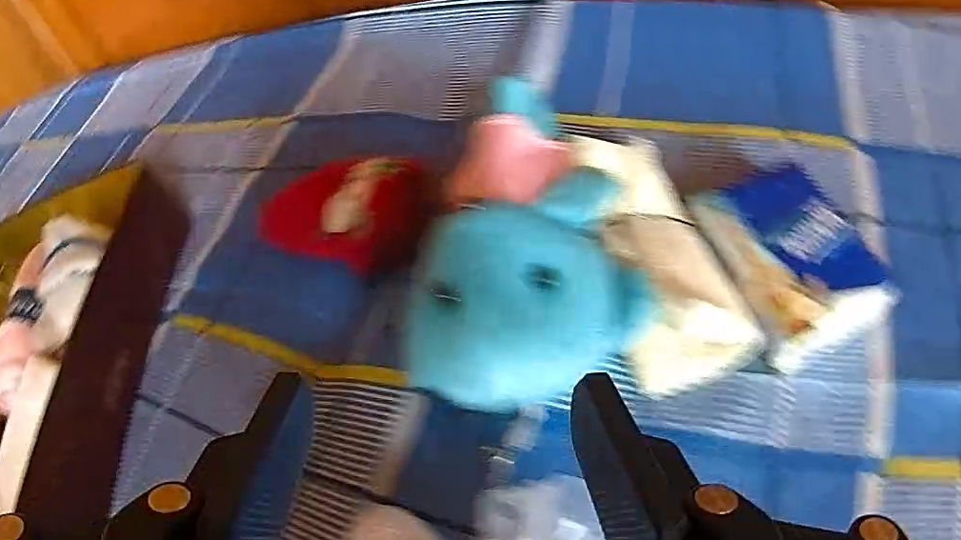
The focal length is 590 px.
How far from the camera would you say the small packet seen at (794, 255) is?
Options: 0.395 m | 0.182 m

0.182 m

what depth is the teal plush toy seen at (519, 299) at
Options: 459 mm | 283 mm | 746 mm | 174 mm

174 mm

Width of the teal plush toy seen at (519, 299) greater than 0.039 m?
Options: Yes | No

Yes

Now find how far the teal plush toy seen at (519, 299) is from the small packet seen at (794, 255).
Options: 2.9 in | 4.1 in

4.1 in

